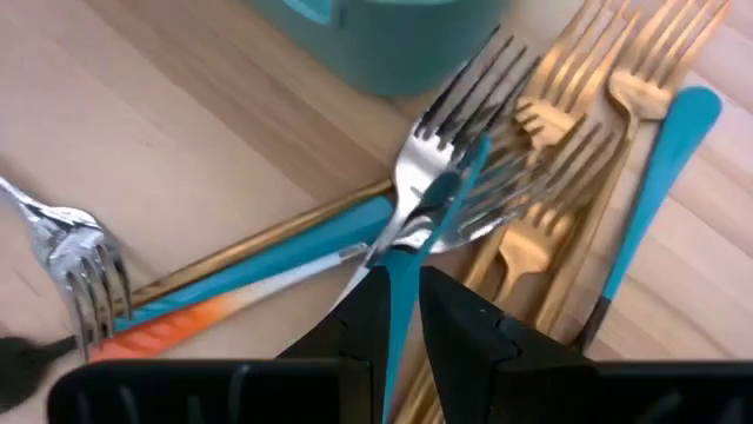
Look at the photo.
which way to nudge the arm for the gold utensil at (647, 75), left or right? right
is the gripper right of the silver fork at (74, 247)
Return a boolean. true
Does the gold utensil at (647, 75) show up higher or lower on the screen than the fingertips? higher
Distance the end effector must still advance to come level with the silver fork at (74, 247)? 1.3 inches
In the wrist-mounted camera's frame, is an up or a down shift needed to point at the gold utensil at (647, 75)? up
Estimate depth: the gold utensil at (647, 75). 6.3 inches
